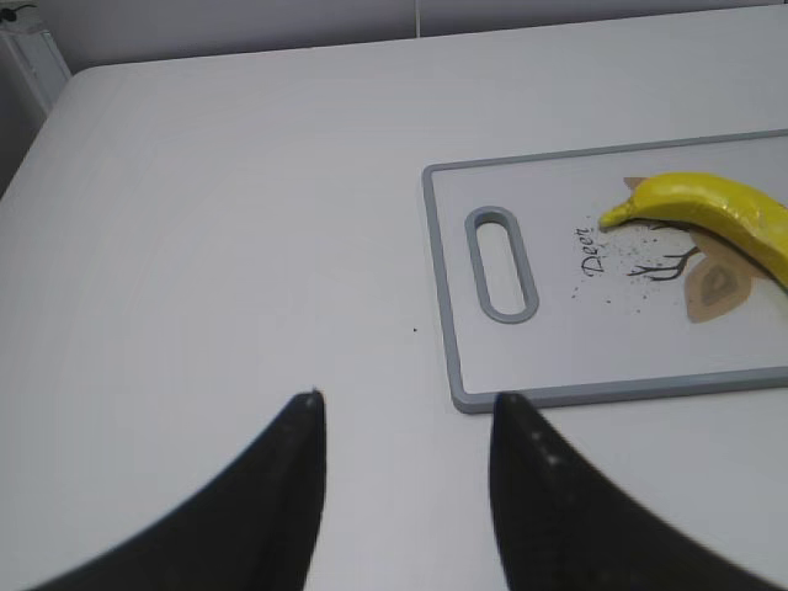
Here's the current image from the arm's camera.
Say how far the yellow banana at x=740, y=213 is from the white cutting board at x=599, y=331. approximately 130 millimeters
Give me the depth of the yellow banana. approximately 414 millimeters
